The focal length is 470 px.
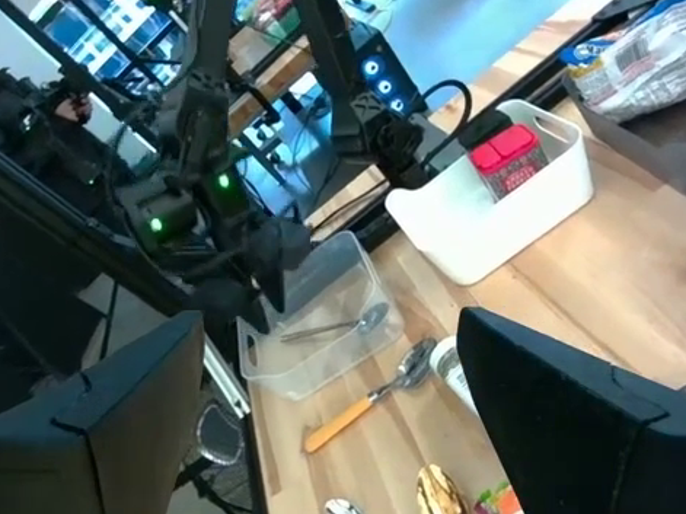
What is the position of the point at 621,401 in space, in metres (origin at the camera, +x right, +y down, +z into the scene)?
(0.038, 0.020, 0.068)

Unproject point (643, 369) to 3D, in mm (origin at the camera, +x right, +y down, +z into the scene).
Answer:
(237, 89, 401)

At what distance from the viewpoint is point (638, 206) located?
490mm

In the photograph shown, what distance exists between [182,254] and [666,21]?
51.9cm

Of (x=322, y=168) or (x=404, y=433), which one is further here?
(x=322, y=168)

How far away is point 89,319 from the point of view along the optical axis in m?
3.36

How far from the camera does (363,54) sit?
221.7 cm

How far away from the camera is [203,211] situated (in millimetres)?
486

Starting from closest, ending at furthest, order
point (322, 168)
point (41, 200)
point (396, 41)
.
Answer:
point (41, 200), point (322, 168), point (396, 41)

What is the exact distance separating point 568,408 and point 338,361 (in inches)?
19.57

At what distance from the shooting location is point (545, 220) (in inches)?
20.46

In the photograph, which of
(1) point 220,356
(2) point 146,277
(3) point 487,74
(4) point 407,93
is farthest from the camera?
(4) point 407,93

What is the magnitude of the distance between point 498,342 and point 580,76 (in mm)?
508

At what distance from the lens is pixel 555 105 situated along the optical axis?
648 millimetres

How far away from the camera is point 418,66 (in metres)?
2.82

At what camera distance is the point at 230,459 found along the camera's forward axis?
1.25 meters

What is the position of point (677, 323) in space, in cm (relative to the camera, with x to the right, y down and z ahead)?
(26.8, 5.4, 40.7)

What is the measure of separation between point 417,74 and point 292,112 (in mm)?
753

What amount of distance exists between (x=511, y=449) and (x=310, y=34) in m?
0.55

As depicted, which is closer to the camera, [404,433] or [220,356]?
[404,433]

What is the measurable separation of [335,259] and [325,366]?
0.15 metres

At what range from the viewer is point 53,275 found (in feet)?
10.78

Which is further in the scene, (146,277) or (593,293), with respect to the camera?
(146,277)
